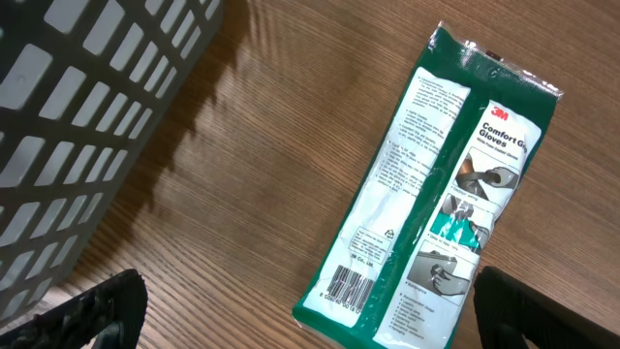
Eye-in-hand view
> How far off is the green package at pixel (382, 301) from whoever took this picture?
a: 52.3 cm
b: 27.0 cm
b
> left or right for the barcode
a: right
b: left
a
> In the wrist cam, what up/down offset separates the end effector's pointing axis from the barcode?
a: 13.2 cm down
b: 13.2 cm up
a
> I need to center on the green package. Shift left or right?
a: left
b: right
b
> How far must the end effector move forward until its tips are level with the barcode?
a: 12.8 cm
b: 25.0 cm
a
